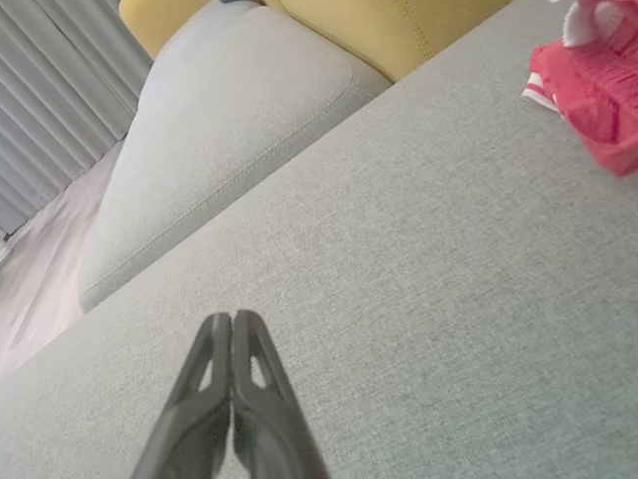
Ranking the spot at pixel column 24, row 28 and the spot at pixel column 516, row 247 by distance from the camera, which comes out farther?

The spot at pixel column 24, row 28

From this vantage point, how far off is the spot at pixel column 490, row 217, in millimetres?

Approximately 255 millimetres

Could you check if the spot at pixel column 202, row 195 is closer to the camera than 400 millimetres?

No

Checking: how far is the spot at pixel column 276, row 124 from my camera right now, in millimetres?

Approximately 662 millimetres

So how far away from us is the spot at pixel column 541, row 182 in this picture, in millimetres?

Approximately 255 millimetres

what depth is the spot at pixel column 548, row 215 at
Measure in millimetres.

Approximately 238 millimetres

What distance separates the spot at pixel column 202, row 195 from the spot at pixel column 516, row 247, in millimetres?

Approximately 496 millimetres

